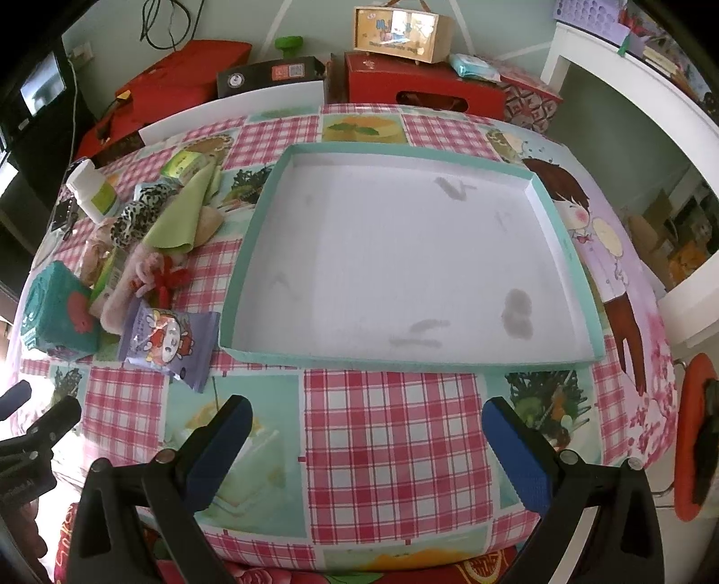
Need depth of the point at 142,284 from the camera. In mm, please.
Approx. 177 mm

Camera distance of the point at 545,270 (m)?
Approx. 0.220 m

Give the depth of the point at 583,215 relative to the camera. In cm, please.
Approx. 25.4 cm

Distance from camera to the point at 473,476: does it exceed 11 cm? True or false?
True

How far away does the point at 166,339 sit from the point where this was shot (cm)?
Approx. 16.9 cm

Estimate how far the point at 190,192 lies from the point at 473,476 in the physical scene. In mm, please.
Approx. 351 mm

